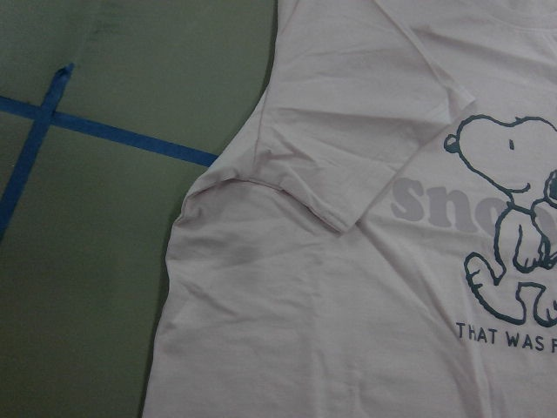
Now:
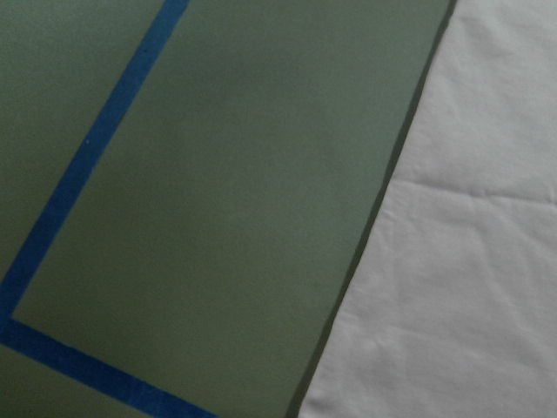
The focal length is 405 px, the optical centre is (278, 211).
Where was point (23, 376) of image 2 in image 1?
out of view
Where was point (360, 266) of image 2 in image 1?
out of view
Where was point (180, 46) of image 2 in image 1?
out of view
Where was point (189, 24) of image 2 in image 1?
out of view
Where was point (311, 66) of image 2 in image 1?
out of view
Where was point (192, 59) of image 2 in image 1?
out of view
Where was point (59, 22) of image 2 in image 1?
out of view
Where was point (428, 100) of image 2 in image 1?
out of view
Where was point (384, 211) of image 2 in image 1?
out of view
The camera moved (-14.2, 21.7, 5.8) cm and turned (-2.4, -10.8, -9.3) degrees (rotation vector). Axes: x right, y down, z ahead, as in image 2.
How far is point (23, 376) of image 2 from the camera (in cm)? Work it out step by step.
Same point in image 1: out of view, so can't triangulate
Depth: about 15.4 cm
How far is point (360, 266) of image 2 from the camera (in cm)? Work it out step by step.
Same point in image 1: out of view, so can't triangulate
Depth: about 16.6 cm
